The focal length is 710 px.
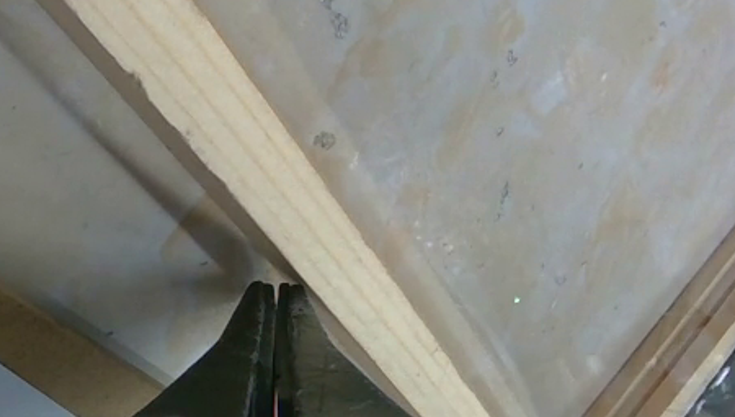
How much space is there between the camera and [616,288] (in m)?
0.266

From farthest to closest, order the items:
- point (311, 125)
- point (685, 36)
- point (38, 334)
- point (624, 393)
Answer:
point (624, 393) → point (685, 36) → point (311, 125) → point (38, 334)

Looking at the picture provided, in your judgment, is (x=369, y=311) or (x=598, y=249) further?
(x=598, y=249)

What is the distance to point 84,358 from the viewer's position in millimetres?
128

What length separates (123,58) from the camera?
108 millimetres

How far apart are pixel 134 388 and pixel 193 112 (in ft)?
0.193

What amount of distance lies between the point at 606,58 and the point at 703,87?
0.061 meters

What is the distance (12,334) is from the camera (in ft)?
0.382

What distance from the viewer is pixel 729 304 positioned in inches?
12.47

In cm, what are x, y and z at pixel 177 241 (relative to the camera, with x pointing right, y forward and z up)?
(-3.7, 13.3, -0.6)

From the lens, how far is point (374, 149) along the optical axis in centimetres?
16.2

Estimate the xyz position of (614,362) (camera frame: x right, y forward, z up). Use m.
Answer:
(0.096, 0.290, -0.060)

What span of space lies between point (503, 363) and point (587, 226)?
52 millimetres

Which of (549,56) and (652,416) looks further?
(652,416)

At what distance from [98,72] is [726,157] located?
24.8cm

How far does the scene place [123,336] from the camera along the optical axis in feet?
0.436

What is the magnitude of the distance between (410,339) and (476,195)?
42 millimetres

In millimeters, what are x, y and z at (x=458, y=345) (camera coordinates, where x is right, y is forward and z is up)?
(26, 214, -41)

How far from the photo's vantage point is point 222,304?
5.76 inches

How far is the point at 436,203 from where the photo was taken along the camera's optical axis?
184 millimetres

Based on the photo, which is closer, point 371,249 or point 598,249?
point 371,249

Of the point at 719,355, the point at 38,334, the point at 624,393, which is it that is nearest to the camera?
the point at 38,334

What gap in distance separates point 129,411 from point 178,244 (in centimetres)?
3.6
